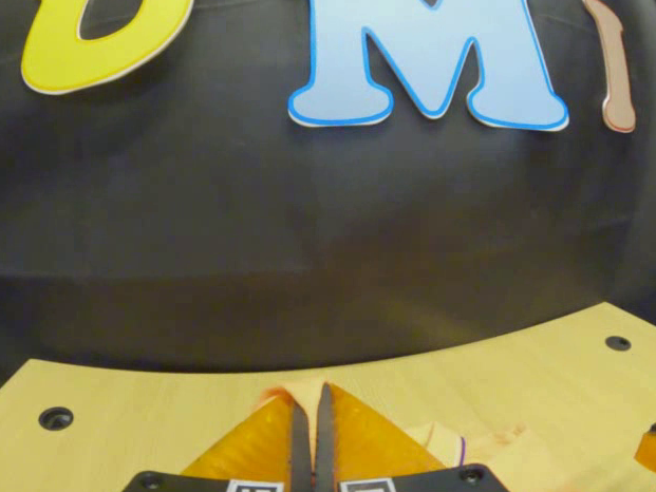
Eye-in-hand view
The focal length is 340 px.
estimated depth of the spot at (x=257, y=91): 323 millimeters
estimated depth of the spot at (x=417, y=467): 77 millimeters
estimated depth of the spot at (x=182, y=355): 387 millimeters
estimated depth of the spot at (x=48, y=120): 286 millimeters
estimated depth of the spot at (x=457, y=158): 366 millimeters
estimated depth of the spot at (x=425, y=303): 412 millimeters
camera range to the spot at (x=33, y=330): 347 millimeters
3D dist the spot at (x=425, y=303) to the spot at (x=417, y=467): 349 millimeters
